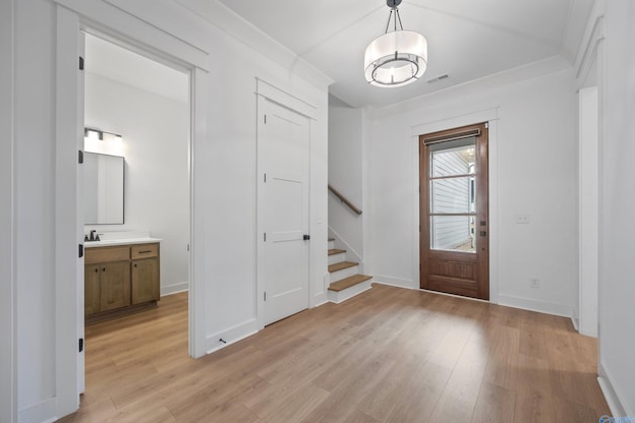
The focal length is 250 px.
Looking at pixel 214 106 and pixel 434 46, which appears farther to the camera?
pixel 434 46

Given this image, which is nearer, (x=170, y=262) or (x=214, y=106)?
(x=214, y=106)

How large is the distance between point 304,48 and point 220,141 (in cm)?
148

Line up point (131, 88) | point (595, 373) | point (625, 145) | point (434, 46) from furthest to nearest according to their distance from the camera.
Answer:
point (131, 88), point (434, 46), point (595, 373), point (625, 145)

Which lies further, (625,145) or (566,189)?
(566,189)

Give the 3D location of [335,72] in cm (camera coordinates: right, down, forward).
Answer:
(23, -180, 332)

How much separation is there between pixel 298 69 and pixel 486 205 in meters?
3.06

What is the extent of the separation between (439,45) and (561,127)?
5.86ft

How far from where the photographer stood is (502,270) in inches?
133

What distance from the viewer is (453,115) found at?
12.4 feet

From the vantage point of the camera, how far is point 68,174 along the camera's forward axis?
1.53 metres

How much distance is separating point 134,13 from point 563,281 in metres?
4.88

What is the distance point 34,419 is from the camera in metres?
1.39

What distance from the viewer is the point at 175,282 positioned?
3.89 meters

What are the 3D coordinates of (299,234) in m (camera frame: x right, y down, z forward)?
(-0.22, 0.28, 3.13)

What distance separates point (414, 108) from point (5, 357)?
4878 millimetres

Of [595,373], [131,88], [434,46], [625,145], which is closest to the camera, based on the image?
[625,145]

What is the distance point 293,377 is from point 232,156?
75.8 inches

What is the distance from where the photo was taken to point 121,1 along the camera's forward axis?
173 cm

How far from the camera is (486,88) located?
350 cm

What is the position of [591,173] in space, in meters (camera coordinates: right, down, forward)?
(2.74, -0.38, 2.57)

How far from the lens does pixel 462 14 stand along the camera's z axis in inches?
91.9

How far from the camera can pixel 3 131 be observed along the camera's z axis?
132cm
